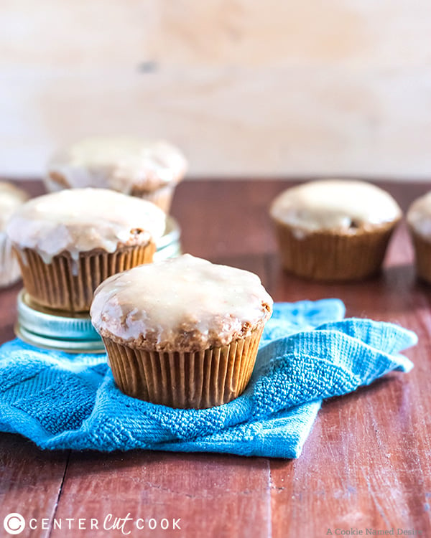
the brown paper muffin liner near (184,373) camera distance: 0.49 m
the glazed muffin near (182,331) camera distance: 0.49 m
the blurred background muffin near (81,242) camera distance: 0.56 m
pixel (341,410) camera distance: 0.52 m
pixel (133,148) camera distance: 0.70 m
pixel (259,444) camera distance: 0.49 m
